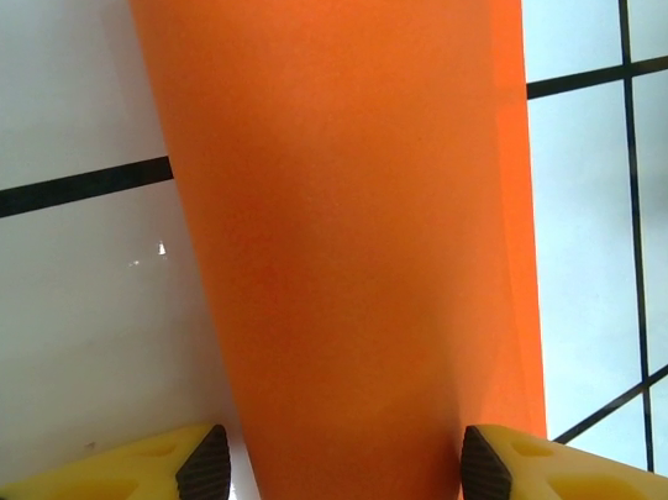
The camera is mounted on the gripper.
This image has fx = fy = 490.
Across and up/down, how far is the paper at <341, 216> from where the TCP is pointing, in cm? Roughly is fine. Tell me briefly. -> Approximately 0 centimetres to the left and 4 centimetres up.
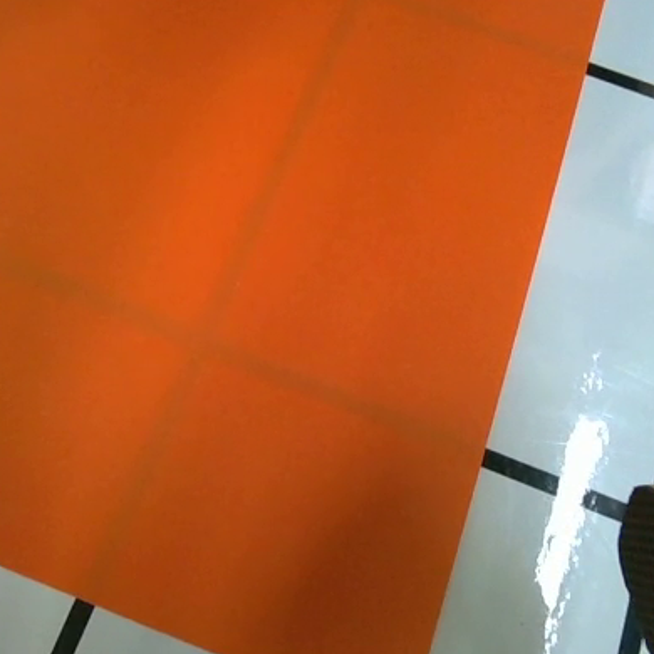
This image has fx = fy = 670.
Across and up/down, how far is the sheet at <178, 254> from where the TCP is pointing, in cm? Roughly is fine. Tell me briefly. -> Approximately 3 centimetres to the left and 1 centimetre up.
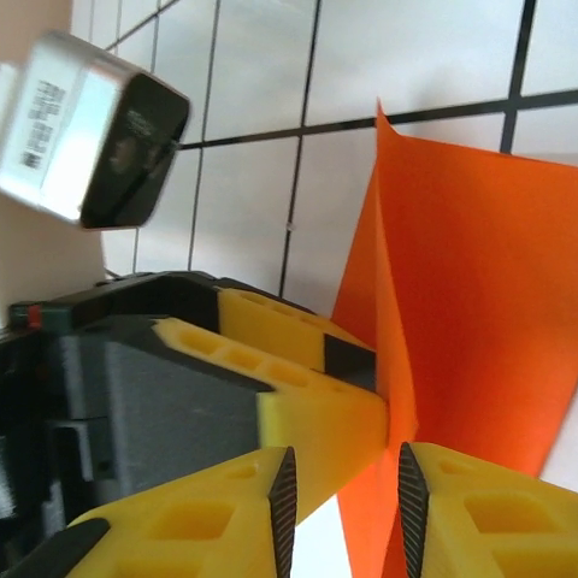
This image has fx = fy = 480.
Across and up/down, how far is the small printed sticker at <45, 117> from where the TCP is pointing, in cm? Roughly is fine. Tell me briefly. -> Approximately 7 centimetres to the left and 6 centimetres up.
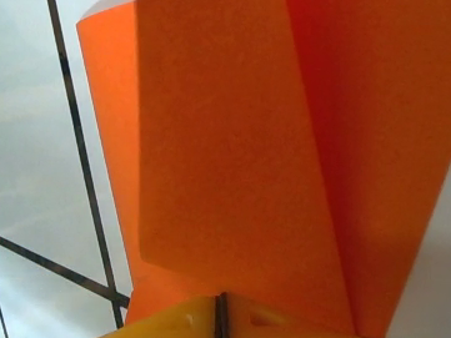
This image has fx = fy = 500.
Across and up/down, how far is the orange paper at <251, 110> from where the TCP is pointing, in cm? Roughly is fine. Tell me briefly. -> Approximately 0 centimetres to the right and 5 centimetres up.
